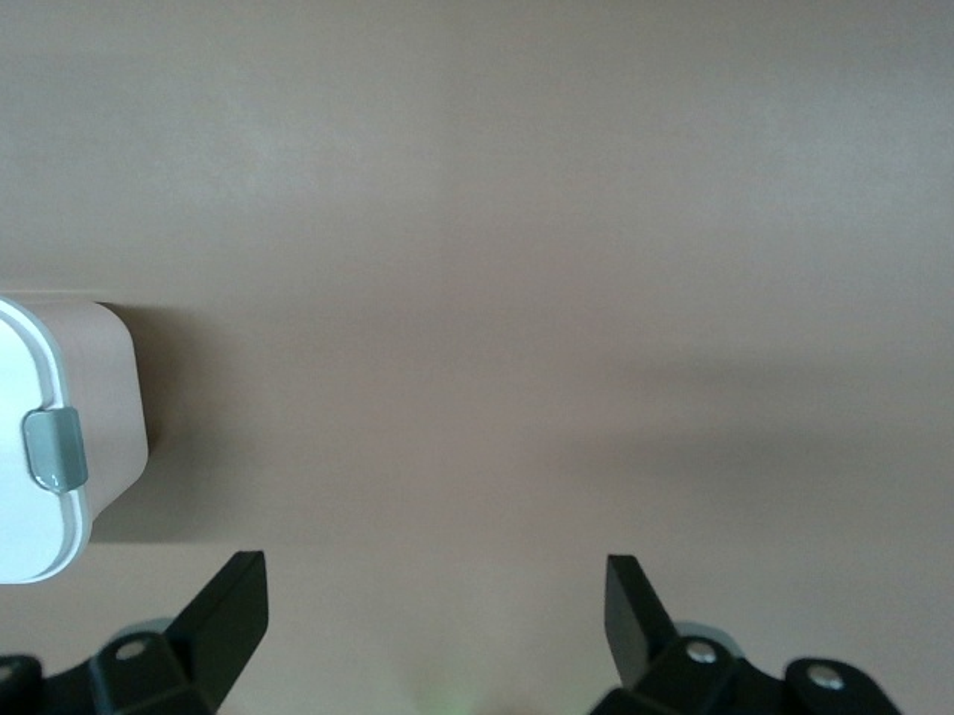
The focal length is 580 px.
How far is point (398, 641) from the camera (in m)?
0.641
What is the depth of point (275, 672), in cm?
65.5
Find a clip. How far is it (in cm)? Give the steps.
Location: (54, 450)
Edge pixels: (48, 409), (61, 493)
Size in pixels = sqrt((61 - 48)**2 + (493 - 409)**2) = 85 px
Physical size ~ 6.2 cm
Depth = focal length * physical size / size in pixels = 580 * 6.2 / 85 = 42.3 cm
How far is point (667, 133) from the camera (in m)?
0.517
